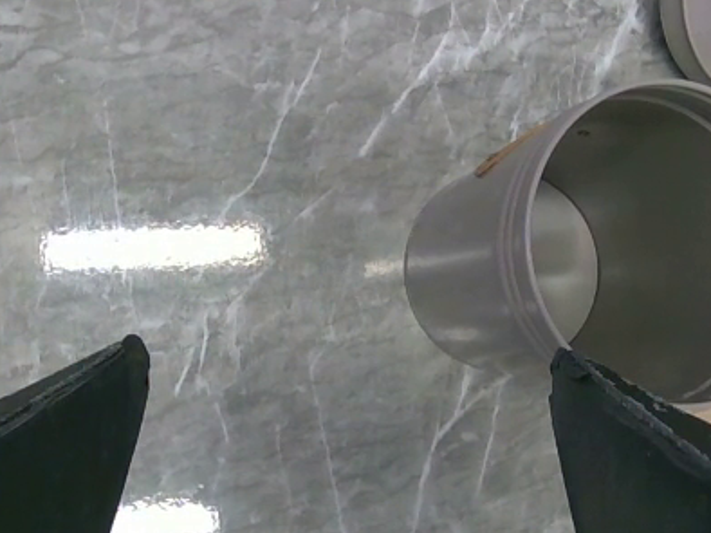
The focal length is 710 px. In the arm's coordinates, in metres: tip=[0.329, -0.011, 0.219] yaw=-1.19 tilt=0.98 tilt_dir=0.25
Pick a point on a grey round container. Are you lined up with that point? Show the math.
Grey round container: pixel (639, 235)
Spot straight below the gripper: (283, 348)
Error right in the image ≈ 0.159 m
Error up in the image ≈ 0.056 m
Image right, in the arm's axes = (cos(yaw), sin(yaw)) = (cos(-1.19), sin(-1.19)) = (0.372, -0.928)
Image up, in the arm's axes = (-sin(yaw), cos(yaw)) = (0.928, 0.372)
Move = error right * image right + error up * image up = 0.159 * (0.372, -0.928) + 0.056 * (0.928, 0.372) = (0.111, -0.127) m
New position = tip + move = (0.329, -0.011) + (0.111, -0.127) = (0.440, -0.138) m
Length of the move = sqrt(0.111^2 + (-0.127)^2) = 0.169 m
Lined up (within 0.02 m)? 0.169 >= 0.02, so no
